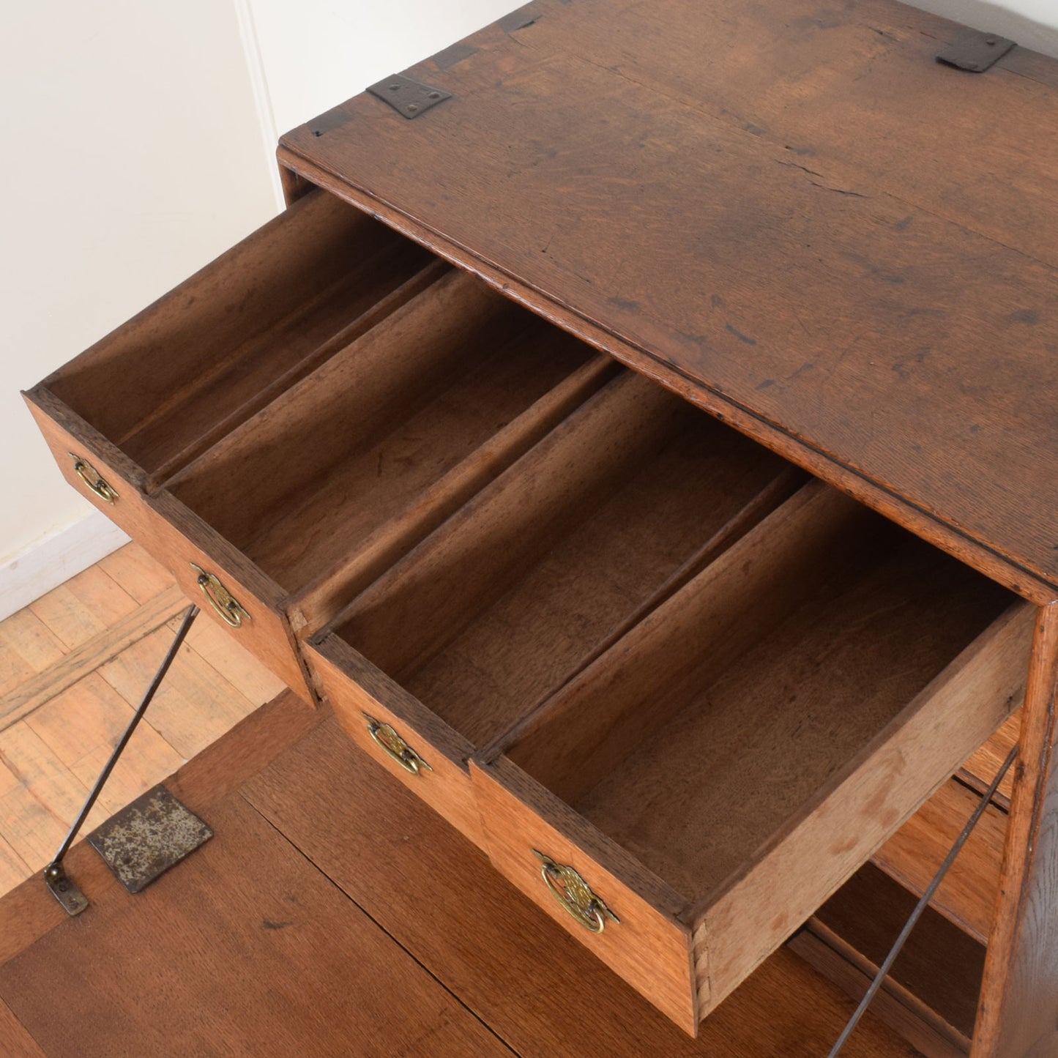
what is distance between the black metal rod at pixel 126,735 and the lower open drawer at pixel 751,745
I need it in m. Leave out the unit.
0.67
Is the separation between the lower open drawer at pixel 751,745 and the camera under 1 m?
No.
Say the depth of the black metal hinge plate at pixel 408,95. I need it in m. Leave out the unit.
1.55
What's the depth of the square metal base plate at pixel 148,838 in this frame? I need it in m. Leave out the unit.
1.86
how far away is the black metal rod at pixel 126,735 from the camera in this shot
I need it in m. Leave out the unit.
1.79
How far from the black metal hinge plate at pixel 408,95 is the upper open drawer at pixel 307,416? I need it in m. Leave out the unit.
0.27
Estimate the real-world distance between the square metal base plate at pixel 148,838 and point 521,196. I need it in m. Leave out the unit.
0.78
